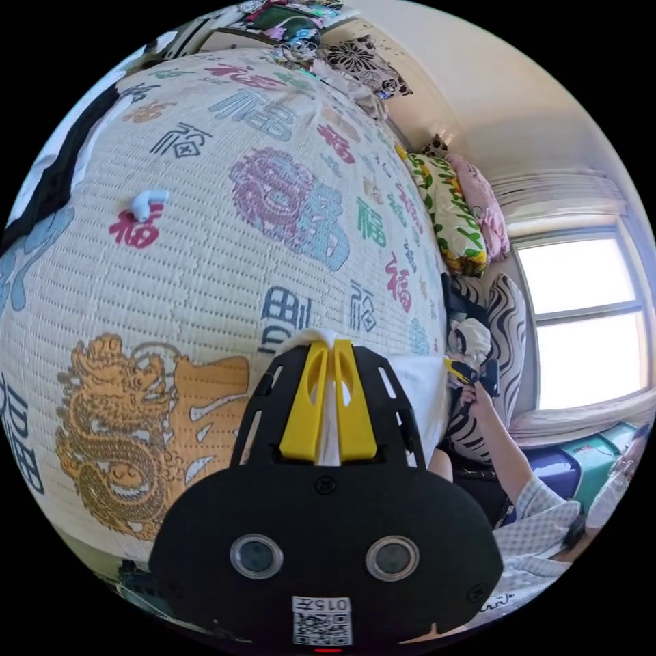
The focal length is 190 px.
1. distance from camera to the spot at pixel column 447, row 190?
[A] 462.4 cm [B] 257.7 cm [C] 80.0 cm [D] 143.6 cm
[C] 80.0 cm
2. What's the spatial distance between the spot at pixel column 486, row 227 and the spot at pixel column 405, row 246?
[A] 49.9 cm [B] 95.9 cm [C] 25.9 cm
[B] 95.9 cm
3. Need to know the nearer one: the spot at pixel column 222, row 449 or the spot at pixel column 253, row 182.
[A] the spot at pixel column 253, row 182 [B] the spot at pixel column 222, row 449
[B] the spot at pixel column 222, row 449
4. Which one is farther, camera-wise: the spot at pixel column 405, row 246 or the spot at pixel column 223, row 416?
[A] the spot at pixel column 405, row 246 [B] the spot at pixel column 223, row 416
[A] the spot at pixel column 405, row 246
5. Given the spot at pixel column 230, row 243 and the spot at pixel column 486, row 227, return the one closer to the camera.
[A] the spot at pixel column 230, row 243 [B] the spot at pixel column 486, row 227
[A] the spot at pixel column 230, row 243
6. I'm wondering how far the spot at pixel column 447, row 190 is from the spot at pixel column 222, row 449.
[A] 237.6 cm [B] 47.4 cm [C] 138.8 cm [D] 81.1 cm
[C] 138.8 cm
